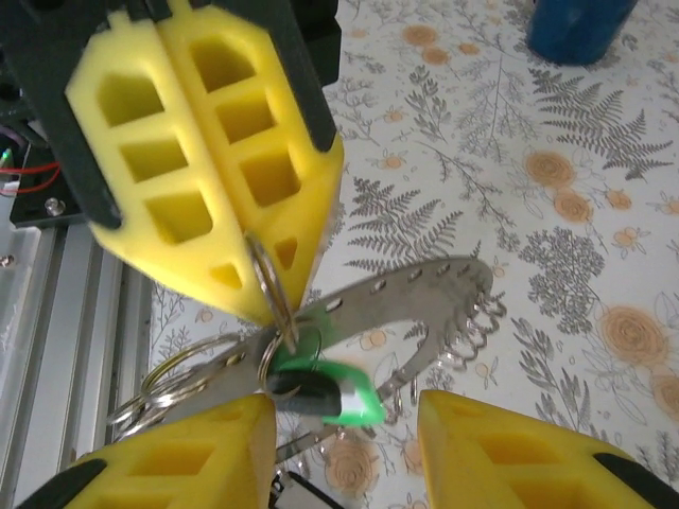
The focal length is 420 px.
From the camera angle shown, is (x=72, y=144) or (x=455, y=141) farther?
(x=455, y=141)

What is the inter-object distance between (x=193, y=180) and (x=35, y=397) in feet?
0.84

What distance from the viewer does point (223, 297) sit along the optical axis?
0.08 meters

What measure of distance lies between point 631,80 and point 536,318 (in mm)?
298

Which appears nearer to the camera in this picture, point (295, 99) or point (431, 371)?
point (295, 99)

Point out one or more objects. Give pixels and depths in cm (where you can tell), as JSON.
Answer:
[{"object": "keys", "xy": [334, 396], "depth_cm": 10.2}, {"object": "flat perforated metal ring", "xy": [424, 292]}]

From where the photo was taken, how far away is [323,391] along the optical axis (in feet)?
0.33

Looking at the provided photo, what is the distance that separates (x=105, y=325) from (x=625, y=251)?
370 millimetres

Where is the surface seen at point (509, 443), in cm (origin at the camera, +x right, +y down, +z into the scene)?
(2.9, 3.3, 7.2)

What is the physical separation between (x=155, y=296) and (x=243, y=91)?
241 millimetres

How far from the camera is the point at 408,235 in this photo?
1.013ft

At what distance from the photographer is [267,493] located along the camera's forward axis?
8.6 cm

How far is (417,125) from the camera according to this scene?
0.37 metres

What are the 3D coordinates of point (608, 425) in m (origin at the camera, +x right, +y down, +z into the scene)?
(0.154, 0.099, 0.237)

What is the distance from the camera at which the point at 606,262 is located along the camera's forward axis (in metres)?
0.29

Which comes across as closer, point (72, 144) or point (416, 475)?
point (72, 144)

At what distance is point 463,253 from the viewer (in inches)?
11.82

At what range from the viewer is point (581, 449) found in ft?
0.21
